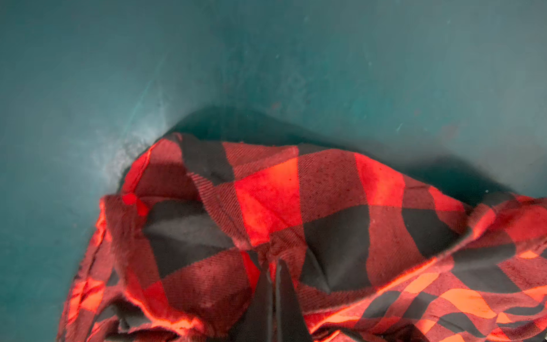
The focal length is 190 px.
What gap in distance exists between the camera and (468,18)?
0.354 feet

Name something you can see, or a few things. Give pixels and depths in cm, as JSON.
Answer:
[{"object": "red-and-black shirt", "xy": [298, 207], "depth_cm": 12.0}]

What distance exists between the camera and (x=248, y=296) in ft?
0.354

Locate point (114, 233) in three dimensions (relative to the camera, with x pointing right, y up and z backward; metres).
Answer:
(-0.077, -0.028, -0.095)

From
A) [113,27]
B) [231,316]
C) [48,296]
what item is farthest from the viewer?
[48,296]

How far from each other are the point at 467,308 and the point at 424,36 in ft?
0.750

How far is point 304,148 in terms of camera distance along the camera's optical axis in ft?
0.381

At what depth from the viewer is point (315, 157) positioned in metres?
0.117

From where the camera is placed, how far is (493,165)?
170 millimetres

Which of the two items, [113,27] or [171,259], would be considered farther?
[171,259]

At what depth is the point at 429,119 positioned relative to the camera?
0.133 m

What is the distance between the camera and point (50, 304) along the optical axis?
0.457 ft

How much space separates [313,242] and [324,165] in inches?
1.81

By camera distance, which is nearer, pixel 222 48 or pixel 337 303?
pixel 222 48

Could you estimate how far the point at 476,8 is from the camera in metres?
0.106

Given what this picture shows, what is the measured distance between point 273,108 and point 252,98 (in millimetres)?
13

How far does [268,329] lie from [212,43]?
109 mm

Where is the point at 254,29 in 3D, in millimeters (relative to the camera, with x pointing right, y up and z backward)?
(-9, 62, -90)
